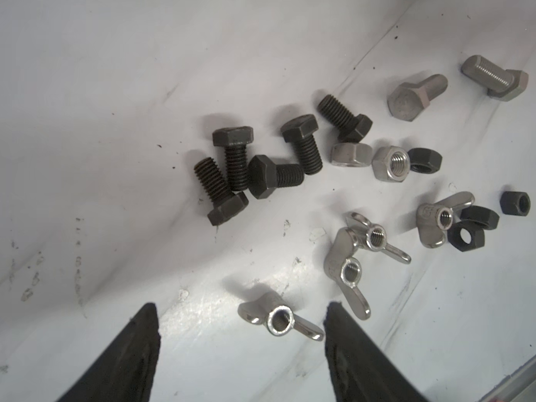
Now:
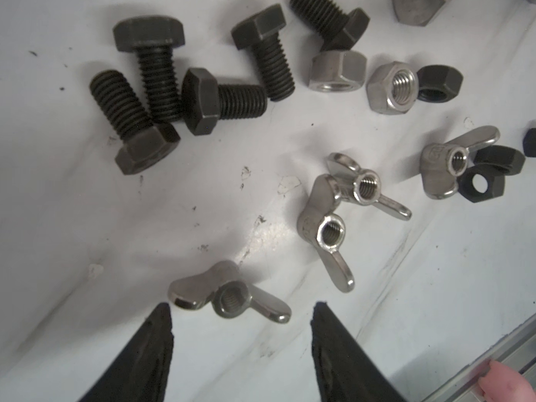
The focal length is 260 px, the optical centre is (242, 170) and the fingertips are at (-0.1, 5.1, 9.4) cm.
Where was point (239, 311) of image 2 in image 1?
[285, 331]
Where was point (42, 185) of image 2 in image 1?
[155, 231]
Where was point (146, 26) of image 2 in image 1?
[236, 133]
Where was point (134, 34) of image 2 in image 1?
[229, 139]
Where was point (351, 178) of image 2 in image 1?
[364, 231]
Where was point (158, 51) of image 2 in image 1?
[239, 147]
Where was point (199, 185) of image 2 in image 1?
[255, 233]
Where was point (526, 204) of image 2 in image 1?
[510, 254]
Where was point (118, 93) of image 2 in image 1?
[214, 173]
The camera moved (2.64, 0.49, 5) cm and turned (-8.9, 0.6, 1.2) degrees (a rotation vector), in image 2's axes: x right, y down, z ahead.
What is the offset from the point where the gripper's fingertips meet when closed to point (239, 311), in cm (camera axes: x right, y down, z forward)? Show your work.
Same point in image 1: (285, 331)
Lens distortion: small
Without the rotation = (285, 331) rotated by (8.9, -0.6, -1.2) degrees = (282, 279)
Parallax in x = 282 − 239 = 43 px
Pixels from centre = 282 − 242 = 40 px
Depth = (focal length × move right − pixels from centre × move ahead) / parallax = (260 × 2.64 − 40 × 5) / 43 = (686.4 − 200) / 43 = 486.4 / 43 = 11.3 cm
Right of the camera ≈ -0.2 cm
Down from the camera ≈ 5.7 cm
Offset = (right, down, depth) − fingertips = (-0.2, 5.7, 11.3) − (-0.1, 5.1, 9.4) = (-0.1, 0.6, 1.9) cm
Between the fingers? maybe
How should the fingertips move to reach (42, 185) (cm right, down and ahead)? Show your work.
Same point in image 1: (155, 231)
Lens distortion: small
Without the rotation = (155, 231) rotated by (8.9, -0.6, -1.2) degrees = (155, 191)
Parallax in x = 155 − 42 = 113 px
Pixels from centre = 155 − 242 = -87 px
Depth = (focal length × move right − pixels from centre × move ahead) / parallax = (260 × 2.64 − (-87) × 5) / 113 = (686.4 − (-435)) / 113 = 1121.4 / 113 = 9.9 cm
Right of the camera = (x − centre x) × depth / focal length = (42 − 242) × 9.9 / 260 = -7.6 cm
Down from the camera = (y − centre y) × depth / focal length = (185 − 170) × 9.9 / 260 = 0.6 cm
Offset = (right, down, depth) − fingertips = (-7.6, 0.6, 9.9) − (-0.1, 5.1, 9.4) = (-7.5, -4.5, 0.5) cm
Between the fingers? no
